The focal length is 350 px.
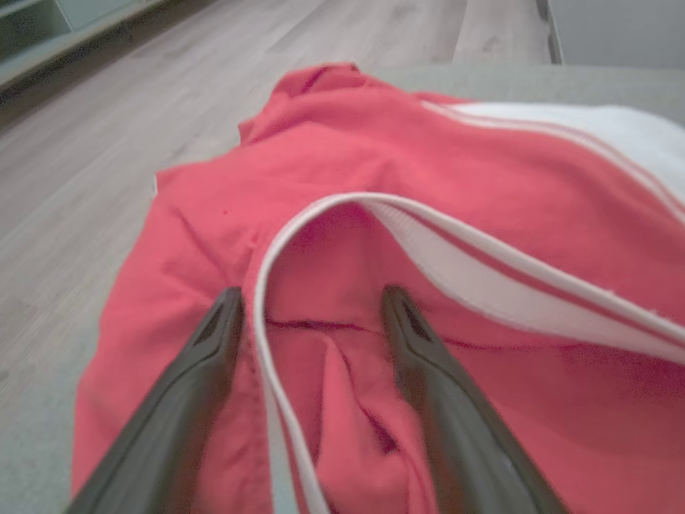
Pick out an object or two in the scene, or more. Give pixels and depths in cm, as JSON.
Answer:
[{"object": "garment", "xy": [427, 178], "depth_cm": 10.7}]

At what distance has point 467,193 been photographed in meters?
0.100

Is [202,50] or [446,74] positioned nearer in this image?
[446,74]

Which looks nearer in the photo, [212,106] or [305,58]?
[212,106]

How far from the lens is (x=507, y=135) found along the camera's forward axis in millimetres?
106

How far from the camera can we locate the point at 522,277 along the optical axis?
87mm

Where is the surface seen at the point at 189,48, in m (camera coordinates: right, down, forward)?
(-0.697, -0.951, 1.553)

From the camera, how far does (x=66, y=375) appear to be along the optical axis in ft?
1.692

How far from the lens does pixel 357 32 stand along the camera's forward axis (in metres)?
1.435

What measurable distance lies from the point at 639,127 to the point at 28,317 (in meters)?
0.862

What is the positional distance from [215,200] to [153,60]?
1.846m

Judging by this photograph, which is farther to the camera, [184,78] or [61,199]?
[184,78]

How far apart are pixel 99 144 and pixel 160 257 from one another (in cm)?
122.1

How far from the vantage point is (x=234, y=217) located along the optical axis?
0.104 metres

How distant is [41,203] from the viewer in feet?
2.775

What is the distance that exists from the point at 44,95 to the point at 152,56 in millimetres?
498

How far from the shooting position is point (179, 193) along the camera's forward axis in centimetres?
11.1

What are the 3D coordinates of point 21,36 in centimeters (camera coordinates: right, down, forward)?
(-140.0, -97.4, 137.9)
